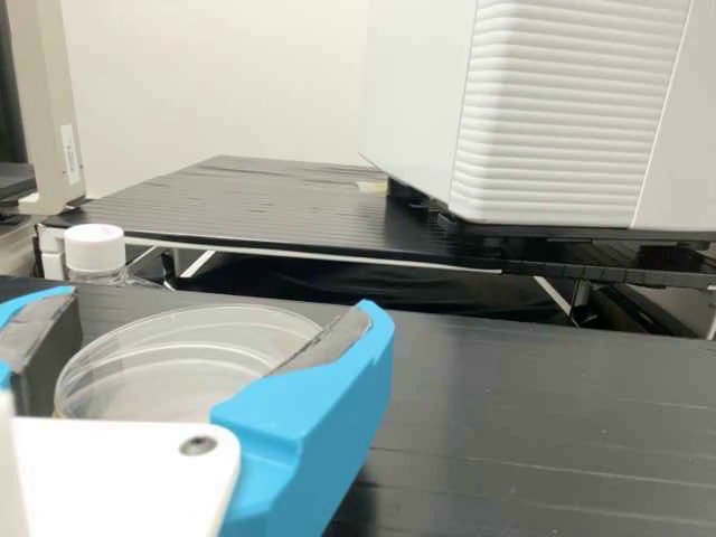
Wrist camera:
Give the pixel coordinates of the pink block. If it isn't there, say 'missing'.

missing

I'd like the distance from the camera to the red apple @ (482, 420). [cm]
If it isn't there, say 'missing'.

missing

